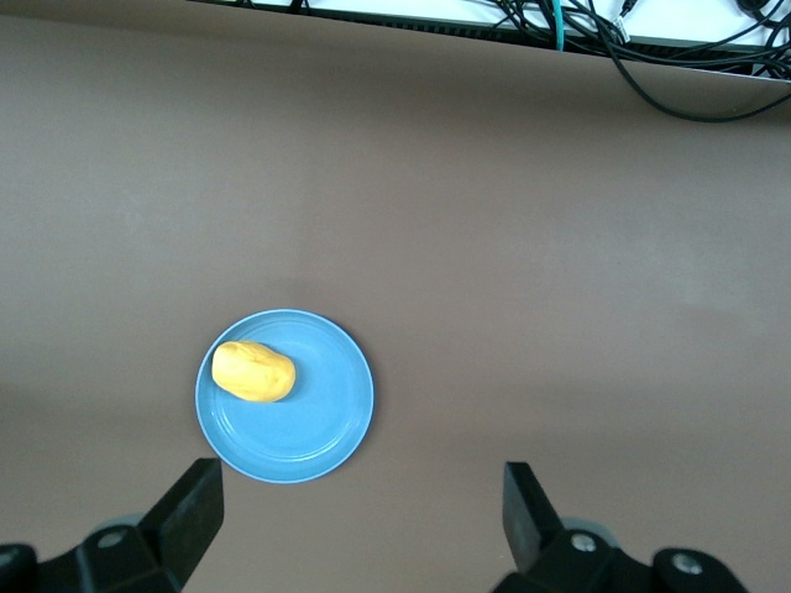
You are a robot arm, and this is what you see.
Q1. Should the end effector go left or right so it's aligned with the light-blue plate @ [294, 439]? Reply in plain English.
A1. Going by the photo, left.

Q2. How much more forward travel do the fingers need to be level with the light-blue plate @ [294, 439], in centimetres? Roughly is fine. Reply in plain English.
A2. 37 centimeters or so.

